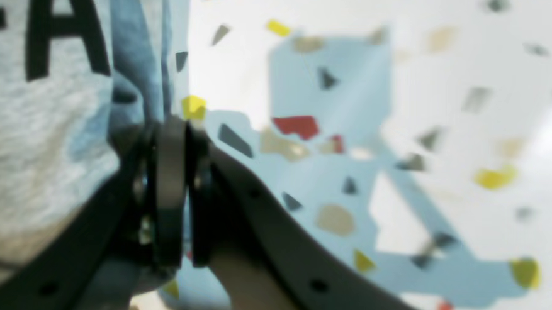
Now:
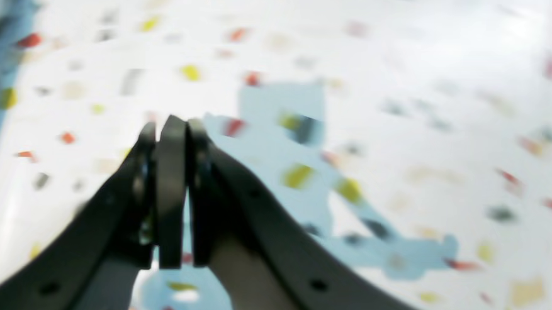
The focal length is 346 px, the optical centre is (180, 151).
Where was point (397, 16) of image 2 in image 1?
out of view
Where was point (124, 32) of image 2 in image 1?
[425, 172]
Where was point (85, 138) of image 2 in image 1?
hidden
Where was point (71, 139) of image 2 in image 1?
hidden
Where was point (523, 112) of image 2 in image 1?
out of view
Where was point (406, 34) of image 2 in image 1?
out of view
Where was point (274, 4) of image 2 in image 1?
out of view
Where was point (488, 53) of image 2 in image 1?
out of view
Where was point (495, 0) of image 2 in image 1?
out of view
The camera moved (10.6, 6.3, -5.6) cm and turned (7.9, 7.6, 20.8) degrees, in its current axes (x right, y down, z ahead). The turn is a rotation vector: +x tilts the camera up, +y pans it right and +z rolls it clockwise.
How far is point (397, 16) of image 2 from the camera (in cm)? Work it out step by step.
Same point in image 1: out of view, so can't triangulate
Depth ≈ 17.4 cm
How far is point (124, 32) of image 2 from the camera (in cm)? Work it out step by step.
Same point in image 1: (425, 172)
Lens distortion: small
Corrected for the turn = (425, 172) rotated by (-7.9, -7.6, -20.8) degrees = (363, 142)
Disparity in x = 363 - 124 = 239 px
Pixels from centre = 363 - 180 = 183 px
Depth = (focal length · move right - pixels from centre · move ahead) / disparity = (346 · 10.6 - 183 · (-5.6)) / 239 = (3667.6 - (-1024.8)) / 239 = 4692.4 / 239 = 19.6 cm
